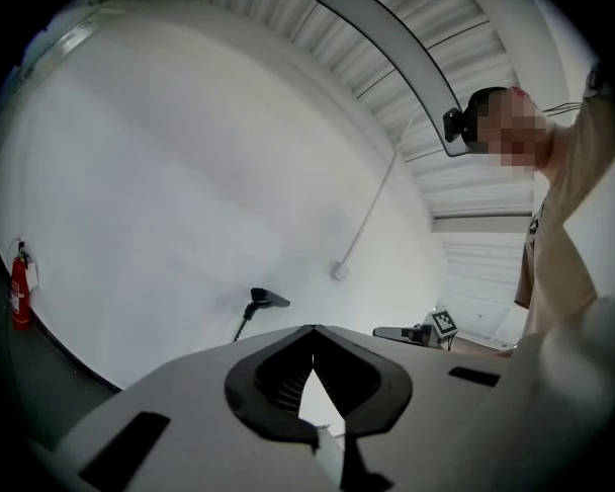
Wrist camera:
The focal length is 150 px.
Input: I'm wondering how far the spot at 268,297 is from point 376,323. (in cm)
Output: 100.3 cm
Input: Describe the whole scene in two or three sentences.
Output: A wide-angle view looks past black gripper jaws over a pale surface toward a large white wall and a ribbed white ceiling. A red fire extinguisher stands at the far left, and a person in a tan top, with their face pixelated, is on the right. A black device on a thin stand and a block with a black-and-white square marker are also visible beyond the surface.
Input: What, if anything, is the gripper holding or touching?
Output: There is something thin and pale at the tips of the black jaws, but it isn't clear whether they are gripping it.
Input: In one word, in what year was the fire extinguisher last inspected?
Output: Unknown
